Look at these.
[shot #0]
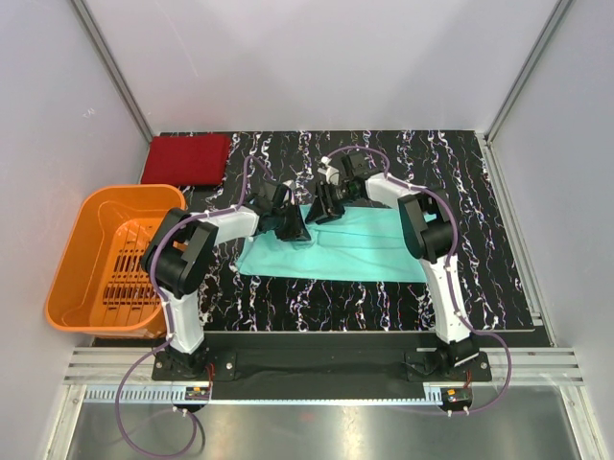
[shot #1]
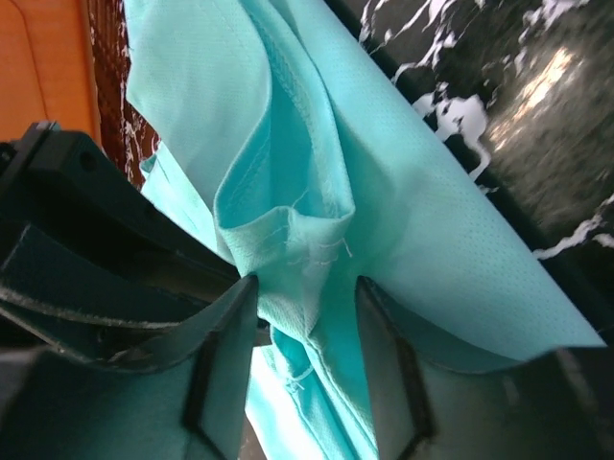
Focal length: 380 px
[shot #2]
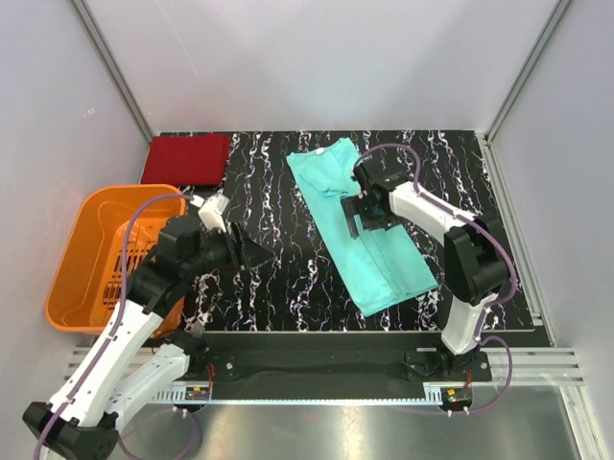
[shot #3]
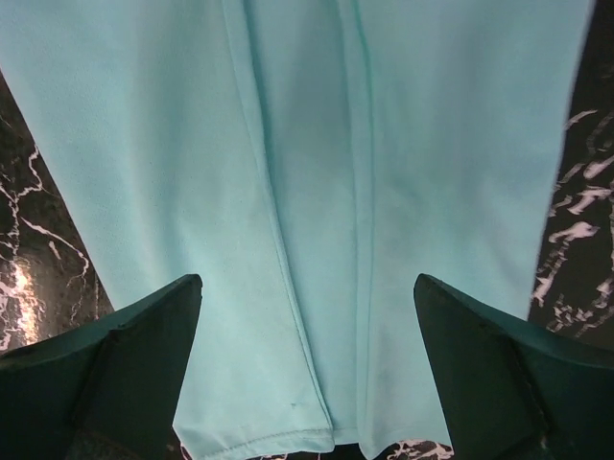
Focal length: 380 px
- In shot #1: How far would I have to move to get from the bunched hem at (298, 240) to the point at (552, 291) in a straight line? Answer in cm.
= 7.5
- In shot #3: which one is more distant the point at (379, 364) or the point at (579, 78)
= point at (379, 364)
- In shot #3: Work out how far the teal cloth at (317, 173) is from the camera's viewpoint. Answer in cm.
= 17.7
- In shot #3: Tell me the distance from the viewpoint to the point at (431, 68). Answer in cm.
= 15.8
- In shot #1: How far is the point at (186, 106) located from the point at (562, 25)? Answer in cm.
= 14.5
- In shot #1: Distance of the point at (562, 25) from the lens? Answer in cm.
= 8.1
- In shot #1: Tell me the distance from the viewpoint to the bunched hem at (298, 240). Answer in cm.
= 12.9
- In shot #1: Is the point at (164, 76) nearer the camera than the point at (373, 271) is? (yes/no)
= no
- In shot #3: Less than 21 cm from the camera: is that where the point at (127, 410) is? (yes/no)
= yes
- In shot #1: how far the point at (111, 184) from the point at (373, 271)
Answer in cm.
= 10.4
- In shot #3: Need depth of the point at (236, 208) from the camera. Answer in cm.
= 17.9
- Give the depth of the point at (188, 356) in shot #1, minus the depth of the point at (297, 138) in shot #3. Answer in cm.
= -9.6
